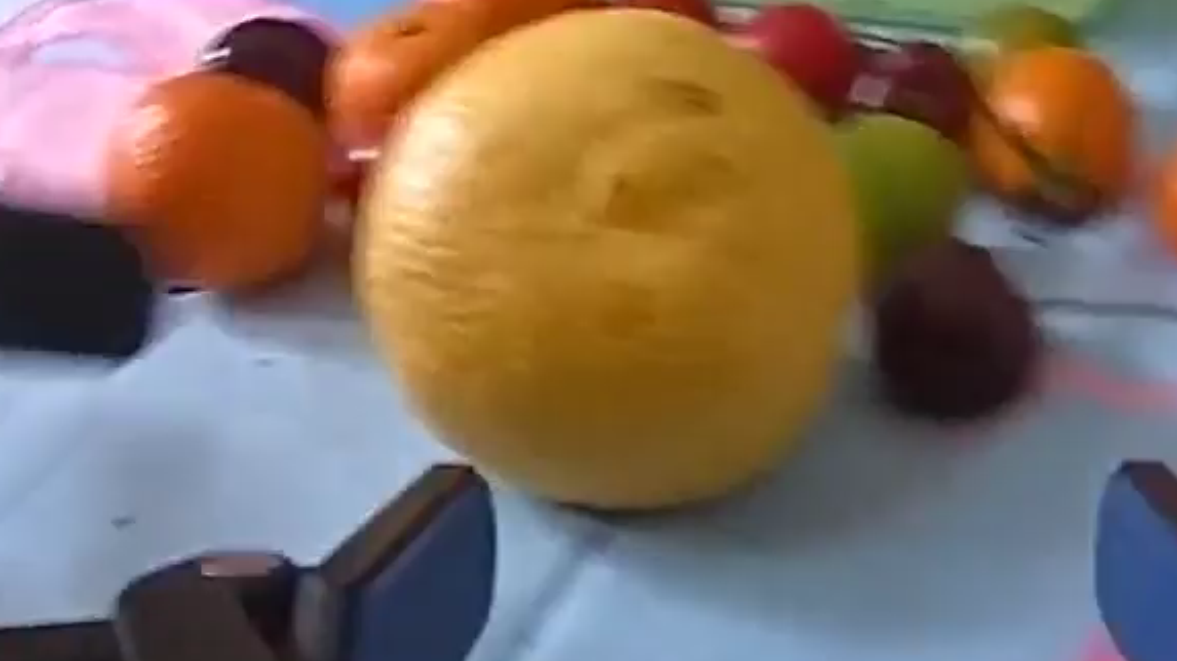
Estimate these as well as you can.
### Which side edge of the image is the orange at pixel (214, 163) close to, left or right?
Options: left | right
left

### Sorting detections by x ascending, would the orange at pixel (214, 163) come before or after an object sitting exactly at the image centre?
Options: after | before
before

